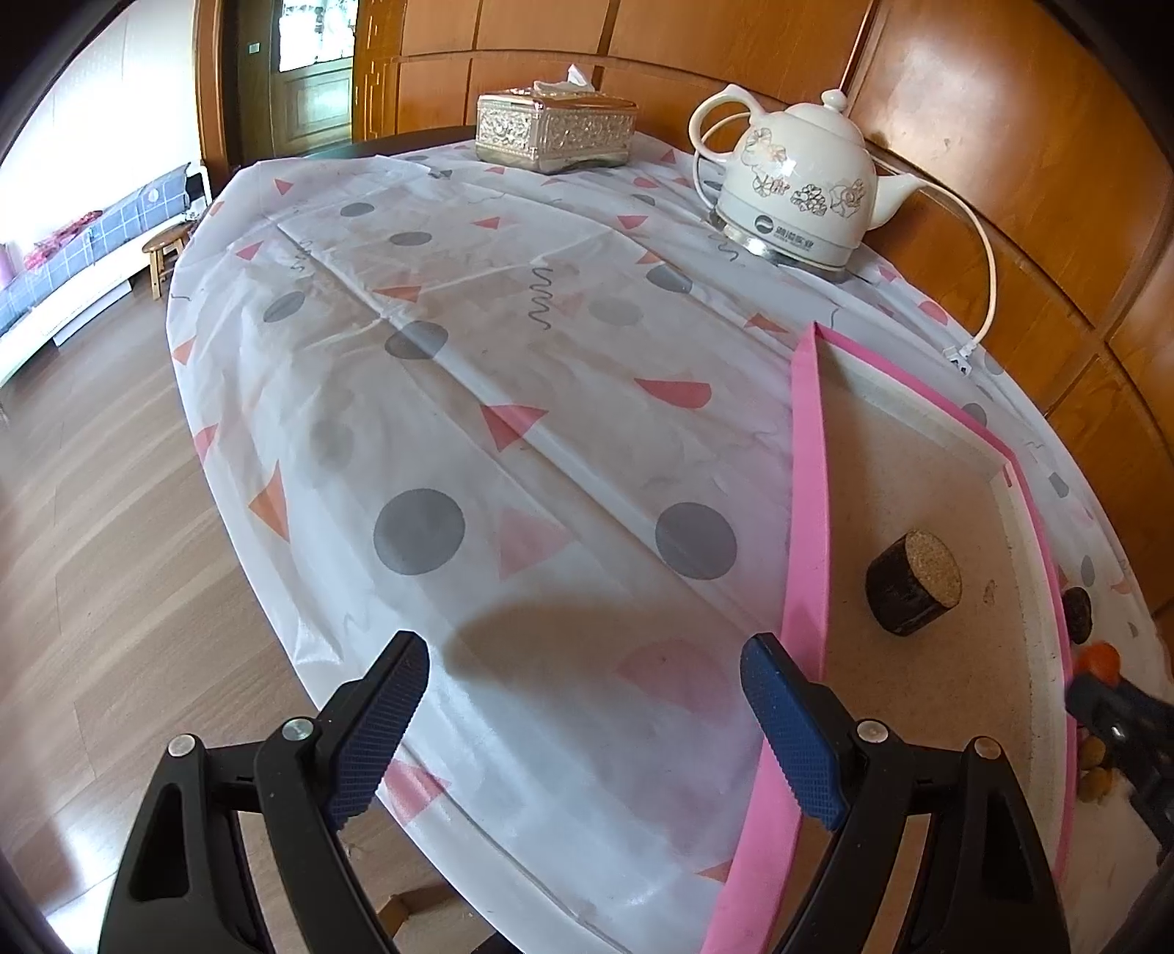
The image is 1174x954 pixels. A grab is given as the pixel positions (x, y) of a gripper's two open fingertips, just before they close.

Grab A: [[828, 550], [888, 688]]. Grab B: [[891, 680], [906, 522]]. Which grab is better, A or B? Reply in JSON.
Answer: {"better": "B", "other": "slips"}

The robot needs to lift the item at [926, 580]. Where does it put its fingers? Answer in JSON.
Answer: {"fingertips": [[869, 532], [930, 651]]}

